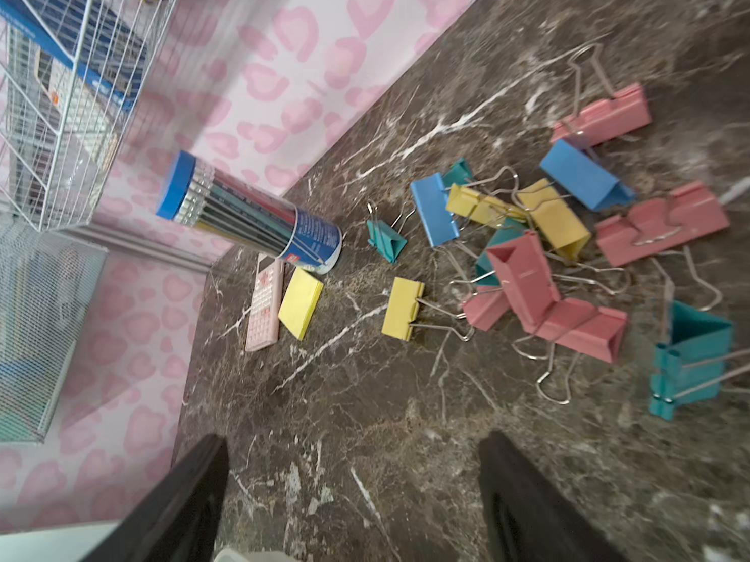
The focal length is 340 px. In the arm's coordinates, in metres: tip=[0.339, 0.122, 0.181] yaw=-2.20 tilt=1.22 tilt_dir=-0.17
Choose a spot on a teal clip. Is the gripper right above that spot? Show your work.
Teal clip: at (702, 333)
Spot straight below the gripper: (585, 468)
Offset right in the picture ≈ 0.073 m
Offset up in the picture ≈ 0.044 m
Picture right, in the arm's axes = (cos(yaw), sin(yaw)) = (cos(-2.20), sin(-2.20)) = (-0.589, -0.808)
Picture up, in the arm's axes = (-sin(yaw), cos(yaw)) = (0.808, -0.589)
Move = offset right * picture right + offset up * picture up = 0.073 * (-0.589, -0.808) + 0.044 * (0.808, -0.589) = (-0.007, -0.085) m
Target = tip + move = (0.339, 0.122) + (-0.007, -0.085) = (0.332, 0.037) m
Length of the move = sqrt((-0.007)^2 + (-0.085)^2) = 0.085 m
Lined up (within 0.02 m)? 0.085 >= 0.02, so no
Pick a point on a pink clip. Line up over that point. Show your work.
Pink clip: at (662, 224)
Spot straight below the gripper: (585, 468)
Offset right in the picture ≈ 0.077 m
Offset up in the picture ≈ 0.103 m
Picture right, in the arm's axes = (cos(yaw), sin(yaw)) = (cos(-2.20), sin(-2.20)) = (-0.589, -0.808)
Picture up, in the arm's axes = (-sin(yaw), cos(yaw)) = (0.808, -0.589)
Move = offset right * picture right + offset up * picture up = 0.077 * (-0.589, -0.808) + 0.103 * (0.808, -0.589) = (0.038, -0.123) m
Target = tip + move = (0.339, 0.122) + (0.038, -0.123) = (0.377, -0.001) m
Length of the move = sqrt(0.038^2 + (-0.123)^2) = 0.129 m
Already lined up (within 0.02 m)? 0.129 >= 0.02, so no
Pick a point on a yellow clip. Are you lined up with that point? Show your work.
Yellow clip: at (564, 230)
Spot straight below the gripper: (585, 468)
Offset right in the picture ≈ 0.036 m, after correcting for the viewing angle (in raw pixels, the point is left of the landing spot)
Offset up in the picture ≈ 0.119 m
Picture right, in the arm's axes = (cos(yaw), sin(yaw)) = (cos(-2.20), sin(-2.20)) = (-0.589, -0.808)
Picture up, in the arm's axes = (-sin(yaw), cos(yaw)) = (0.808, -0.589)
Move = offset right * picture right + offset up * picture up = 0.036 * (-0.589, -0.808) + 0.119 * (0.808, -0.589) = (0.075, -0.099) m
Target = tip + move = (0.339, 0.122) + (0.075, -0.099) = (0.414, 0.023) m
Length of the move = sqrt(0.075^2 + (-0.099)^2) = 0.124 m
Lined up (within 0.02 m)? 0.124 >= 0.02, so no
